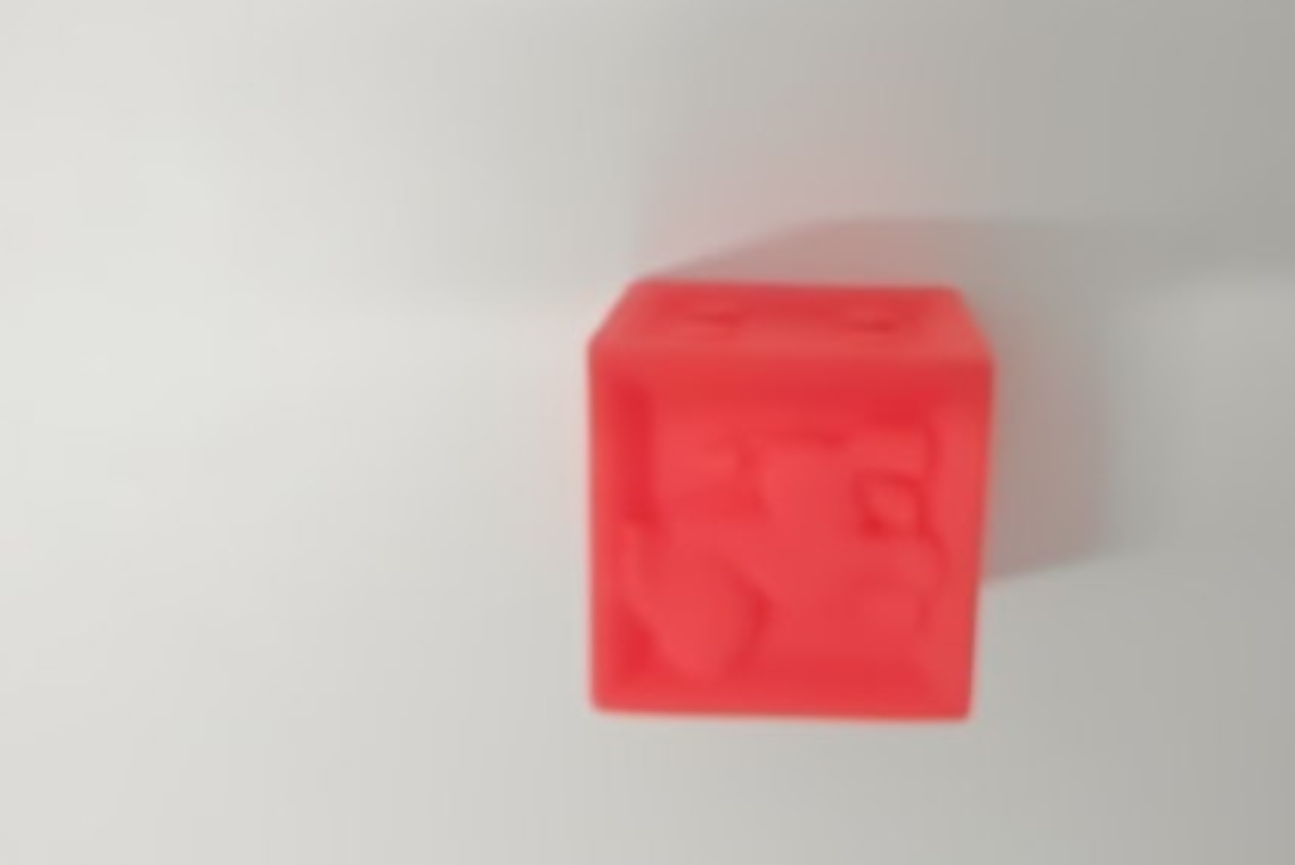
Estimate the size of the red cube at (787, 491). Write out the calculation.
True span: about 6.6 cm
Edges: (781, 714), (793, 290)
Apparent span = sqrt((793 - 781)^2 + (714 - 290)^2) = 424 px
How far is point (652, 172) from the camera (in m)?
0.247
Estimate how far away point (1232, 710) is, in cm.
27.3
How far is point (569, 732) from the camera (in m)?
0.275
